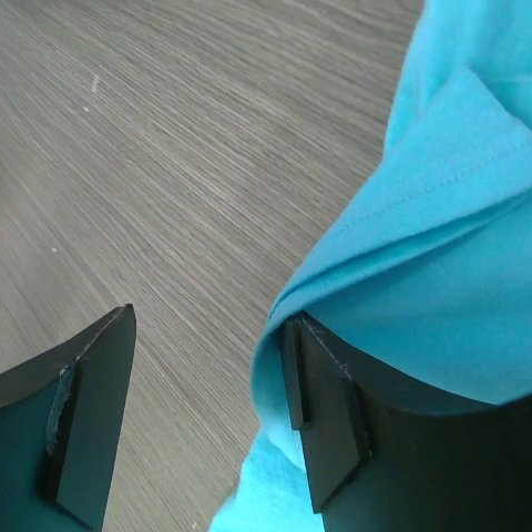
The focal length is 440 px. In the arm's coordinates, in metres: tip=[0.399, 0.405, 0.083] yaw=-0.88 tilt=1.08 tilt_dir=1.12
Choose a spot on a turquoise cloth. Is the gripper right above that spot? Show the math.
Turquoise cloth: at (439, 274)
Spot straight below the gripper: (291, 311)
Gap right in the image ≈ 0.064 m
Gap up in the image ≈ 0.016 m
Image right, in the arm's axes = (cos(yaw), sin(yaw)) = (cos(-0.88), sin(-0.88)) = (0.637, -0.771)
Image up, in the arm's axes = (-sin(yaw), cos(yaw)) = (0.771, 0.637)
Move = gap right × image right + gap up × image up = 0.064 × (0.637, -0.771) + 0.016 × (0.771, 0.637) = (0.053, -0.039) m
Target = tip + move = (0.399, 0.405) + (0.053, -0.039) = (0.452, 0.366) m
Distance to move = √(0.053² + (-0.039)²) = 0.066 m
Lined up (within 0.02 m)? 0.066 ≥ 0.02, so no
